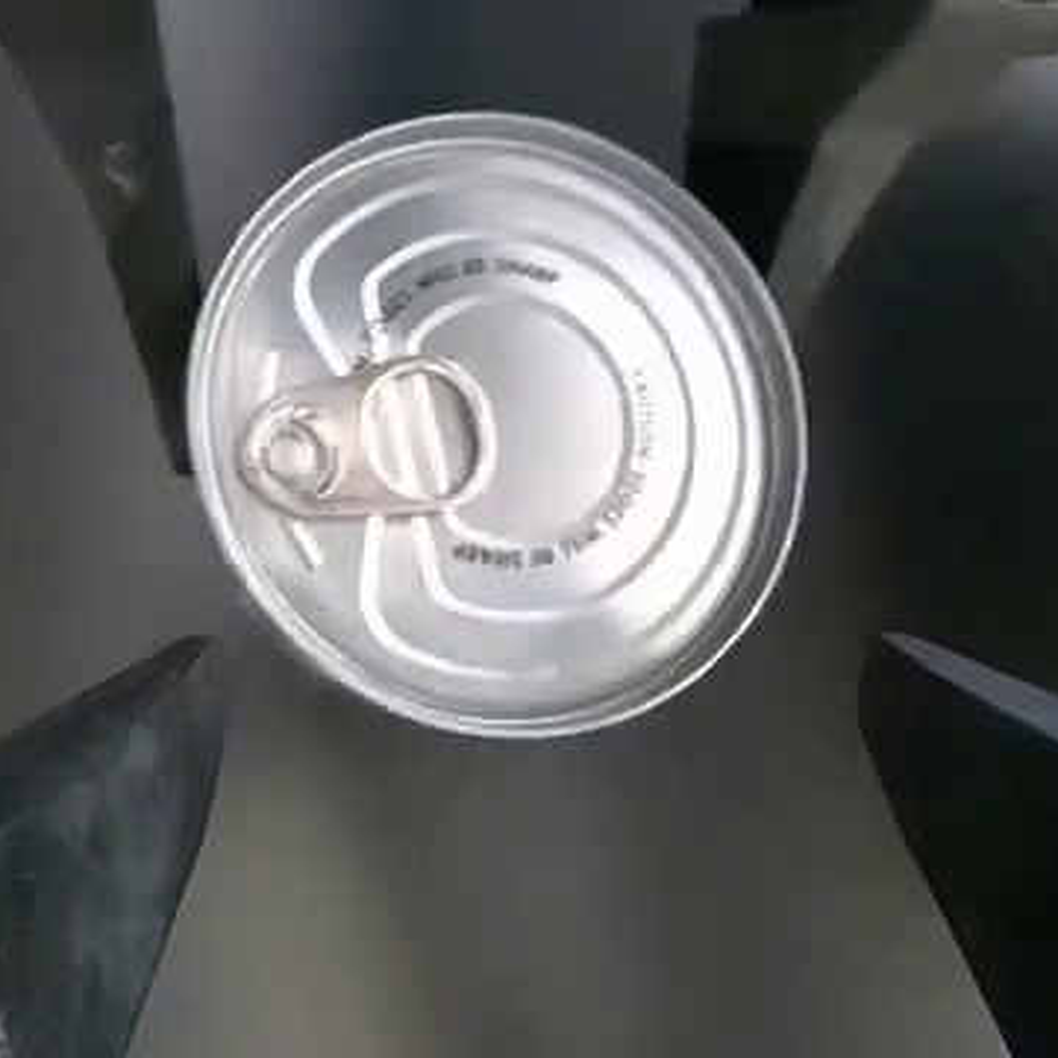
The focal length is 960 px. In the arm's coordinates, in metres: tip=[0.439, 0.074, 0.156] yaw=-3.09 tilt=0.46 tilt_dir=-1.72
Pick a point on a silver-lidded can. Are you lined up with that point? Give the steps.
Silver-lidded can: at (498, 427)
Where the gripper would land: (542, 677)
Error right in the image ≈ -0.006 m
Error up in the image ≈ 0.033 m
Image right, in the arm's axes = (cos(yaw), sin(yaw)) = (cos(-3.09), sin(-3.09)) = (-0.999, -0.052)
Image up, in the arm's axes = (-sin(yaw), cos(yaw)) = (0.052, -0.999)
Move = error right * image right + error up * image up = -0.006 * (-0.999, -0.052) + 0.033 * (0.052, -0.999) = (0.008, -0.033) m
Goal = tip + move = (0.439, 0.074) + (0.008, -0.033) = (0.447, 0.041) m
Distance to move = sqrt(0.008^2 + (-0.033)^2) = 0.034 m
Lined up (within 0.02 m)? 0.034 >= 0.02, so no
